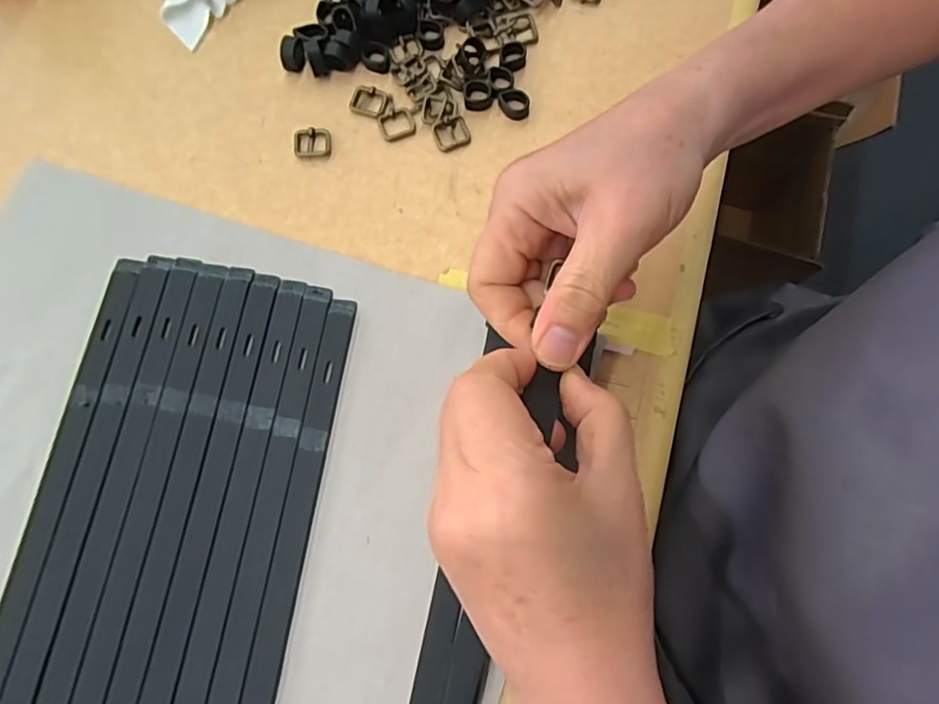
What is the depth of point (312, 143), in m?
0.353
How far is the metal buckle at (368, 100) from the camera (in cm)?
36.4
